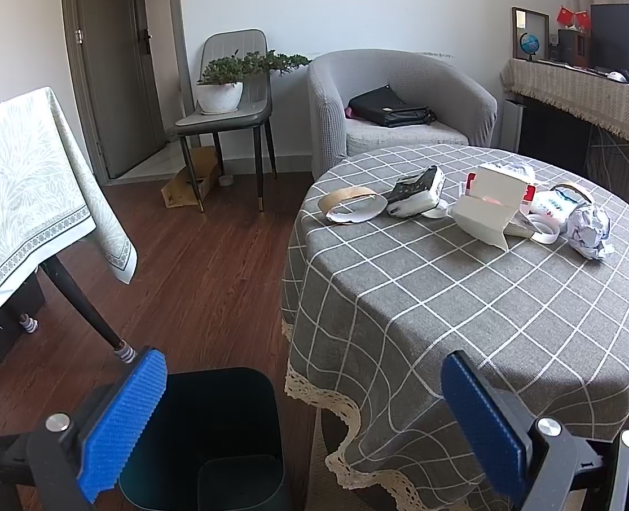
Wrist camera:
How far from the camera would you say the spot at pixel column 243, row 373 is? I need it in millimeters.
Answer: 486 mm from the camera.
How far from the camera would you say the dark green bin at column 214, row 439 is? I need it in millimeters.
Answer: 579 mm from the camera.
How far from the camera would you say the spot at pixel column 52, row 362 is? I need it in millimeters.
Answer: 817 mm from the camera.
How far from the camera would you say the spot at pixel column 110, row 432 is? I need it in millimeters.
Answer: 68 mm from the camera.
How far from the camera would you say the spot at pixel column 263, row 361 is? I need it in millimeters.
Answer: 850 mm from the camera.
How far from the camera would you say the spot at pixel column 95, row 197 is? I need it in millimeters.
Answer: 564 mm from the camera.
